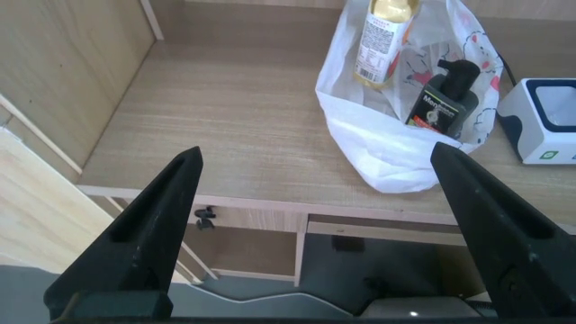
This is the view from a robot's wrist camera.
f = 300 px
Work out how far the point at [181, 307] is from the camera's viewpoint.
Options: 1707 mm | 944 mm
944 mm
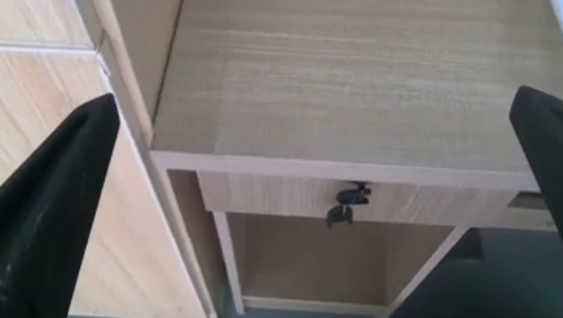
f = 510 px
Work out how far the point at [448, 277] is from the camera's viewpoint.
Options: 697 mm | 1066 mm
1066 mm
